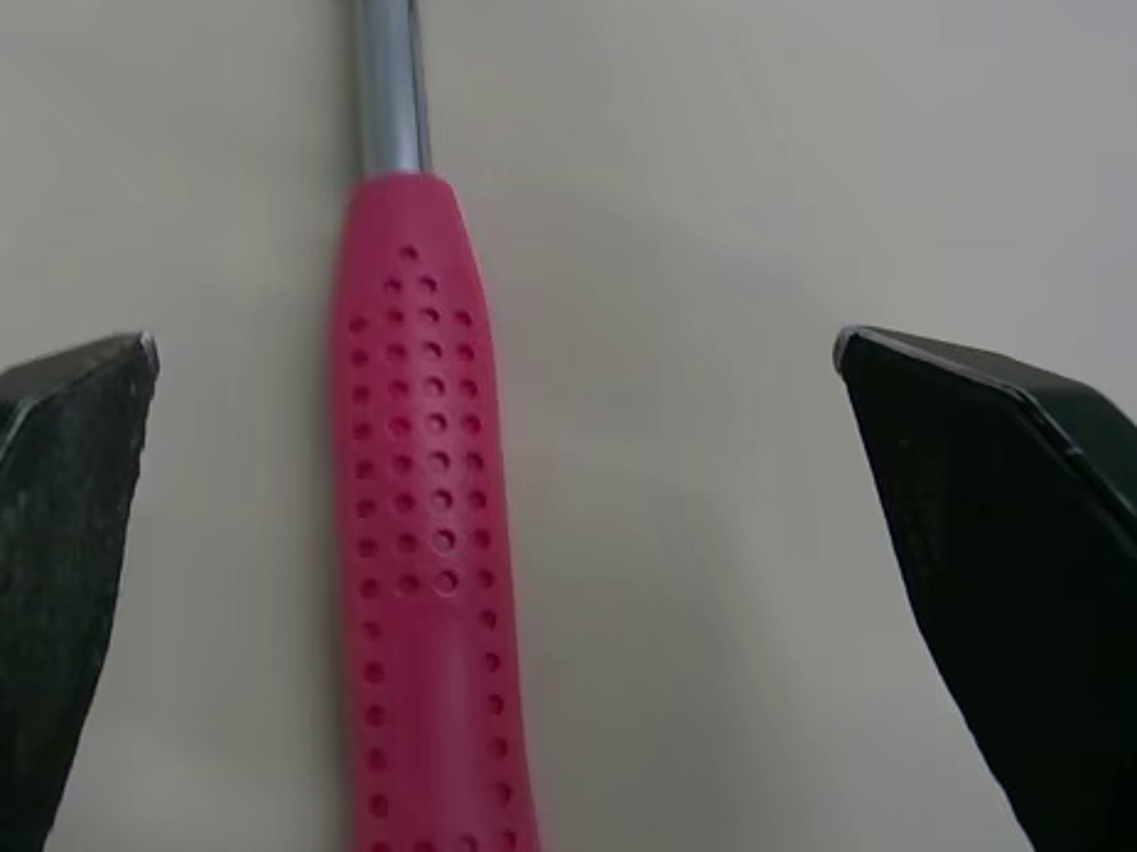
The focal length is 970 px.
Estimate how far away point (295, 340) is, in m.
0.14
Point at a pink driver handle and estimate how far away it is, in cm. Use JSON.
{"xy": [435, 750], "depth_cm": 10.7}
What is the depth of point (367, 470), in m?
0.12
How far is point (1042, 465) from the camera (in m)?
0.07
